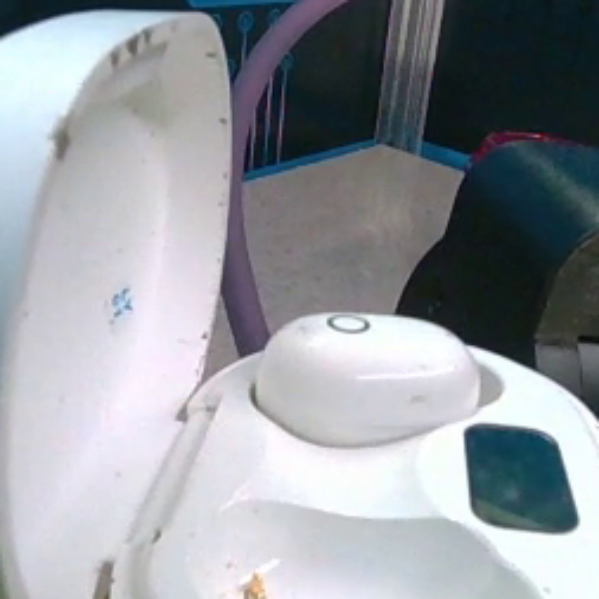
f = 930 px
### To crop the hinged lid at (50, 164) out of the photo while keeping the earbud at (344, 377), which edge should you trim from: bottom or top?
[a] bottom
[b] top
b

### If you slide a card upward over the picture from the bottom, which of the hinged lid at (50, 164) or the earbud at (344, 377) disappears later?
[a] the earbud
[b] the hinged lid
b

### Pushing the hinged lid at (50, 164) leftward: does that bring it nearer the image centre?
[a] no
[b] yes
a

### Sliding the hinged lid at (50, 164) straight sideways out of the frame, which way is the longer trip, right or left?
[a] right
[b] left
a

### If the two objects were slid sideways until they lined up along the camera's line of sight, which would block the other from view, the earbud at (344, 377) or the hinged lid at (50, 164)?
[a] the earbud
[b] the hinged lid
b

